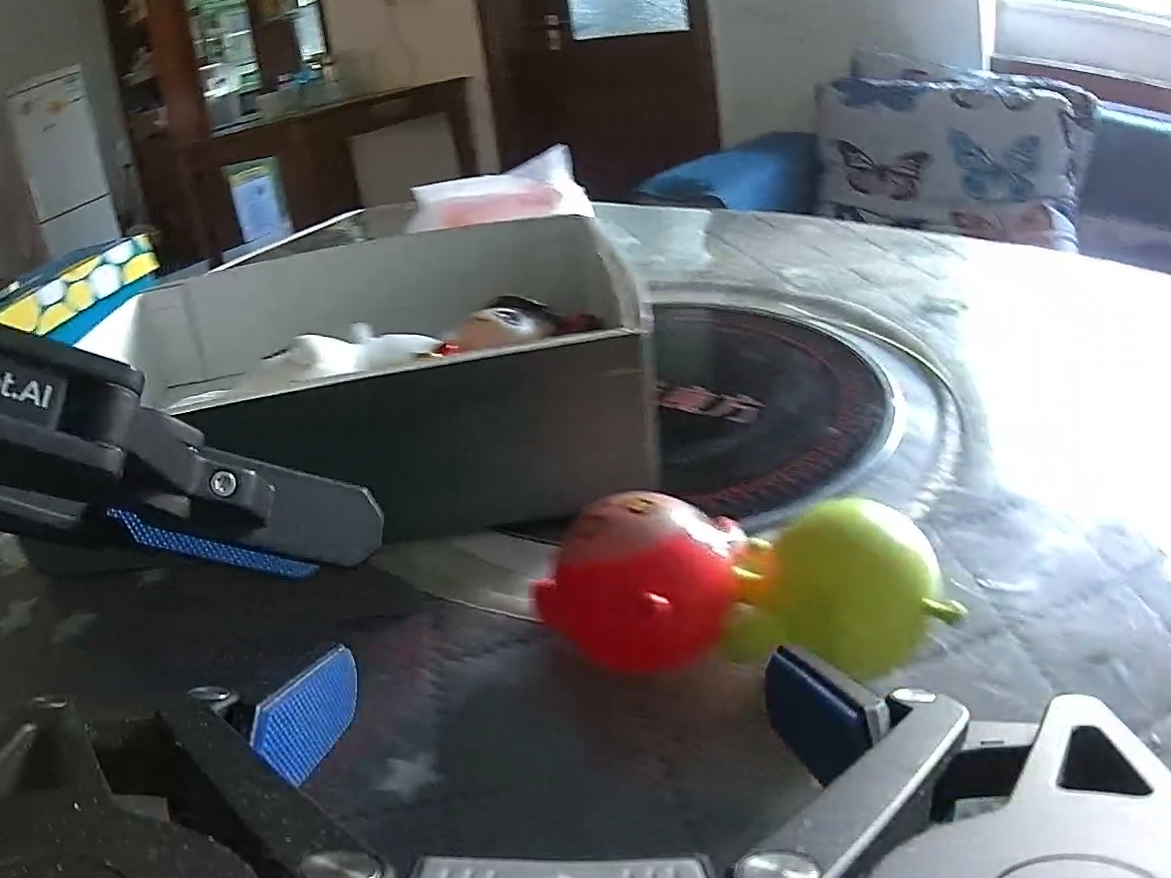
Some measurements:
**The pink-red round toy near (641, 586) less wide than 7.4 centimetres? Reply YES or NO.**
YES

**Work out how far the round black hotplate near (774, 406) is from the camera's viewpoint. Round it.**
approx. 33 centimetres

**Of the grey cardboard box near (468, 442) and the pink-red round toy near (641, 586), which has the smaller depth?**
the pink-red round toy

